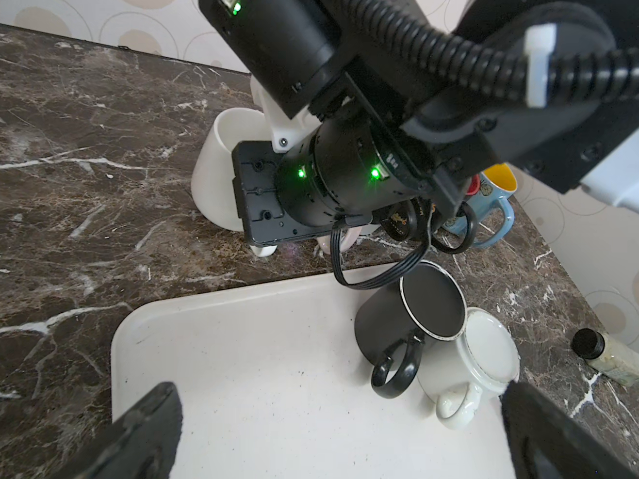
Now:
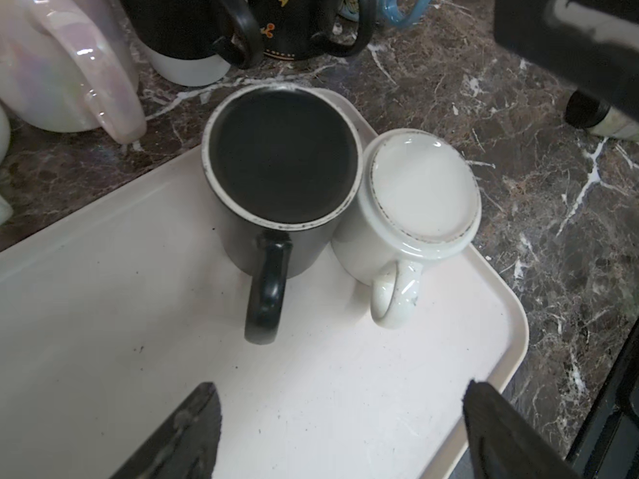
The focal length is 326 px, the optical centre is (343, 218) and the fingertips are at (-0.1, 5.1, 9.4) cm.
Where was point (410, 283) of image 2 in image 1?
[473, 400]
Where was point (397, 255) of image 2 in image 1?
[470, 378]
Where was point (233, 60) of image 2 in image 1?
[385, 231]
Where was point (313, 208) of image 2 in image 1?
[441, 331]
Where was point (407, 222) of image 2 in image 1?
[480, 361]
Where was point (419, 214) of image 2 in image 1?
[486, 359]
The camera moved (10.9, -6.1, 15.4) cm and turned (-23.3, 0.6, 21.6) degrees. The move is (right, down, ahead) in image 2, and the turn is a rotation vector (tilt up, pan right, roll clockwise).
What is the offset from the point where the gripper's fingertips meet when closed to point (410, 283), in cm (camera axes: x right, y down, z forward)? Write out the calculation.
Same point in image 1: (473, 400)
Lens distortion: small, but non-square pixels can throw off triangulation
Depth ≈ 18.3 cm
Right of the camera ≈ 3.7 cm
Down from the camera ≈ 3.4 cm
From the fingertips = (right, down, depth) − fingertips = (3.7, 3.4, 18.3) − (-0.1, 5.1, 9.4) = (3.8, -1.7, 8.9) cm
Is that point where the fingertips would close? no
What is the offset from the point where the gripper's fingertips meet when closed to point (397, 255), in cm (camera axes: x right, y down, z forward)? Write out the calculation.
Same point in image 1: (470, 378)
Lens distortion: small
Without the rotation = (470, 378) rotated by (23.3, -0.6, -21.6) degrees = (479, 186)
Shift in x = 479 − 397 = 82 px
Pixels from centre = 479 − 343 = 136 px
Depth = (focal length × move right − pixels from centre × move ahead) / shift = (326 × 10.9 − 136 × 15.4) / 82 = (3553.4 − 2094.4) / 82 = 1459 / 82 = 17.8 cm
Right of the camera = (x − centre x) × depth / focal length = (397 − 343) × 17.8 / 326 = 2.9 cm
Down from the camera = (y − centre y) × depth / focal length = (255 − 218) × 17.8 / 326 = 2.0 cm
From the fingertips = (right, down, depth) − fingertips = (2.9, 2.0, 17.8) − (-0.1, 5.1, 9.4) = (3.0, -3.1, 8.4) cm
Is that point where the fingertips would close? no
